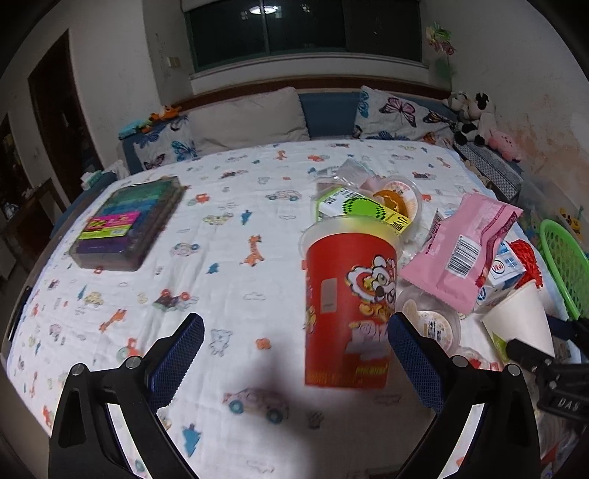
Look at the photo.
Query: The surface at (177, 165): less than 70 centimeters from camera?
Result: yes
Query: Judging from the image, how far is the surface at (440, 420) from the surface at (295, 419) in centimetres? Leave out the unit.
Result: 13.7
Query: camera to the surface at (145, 136) distance pls
(in centimetres) Leave out the unit.
Result: 107.8
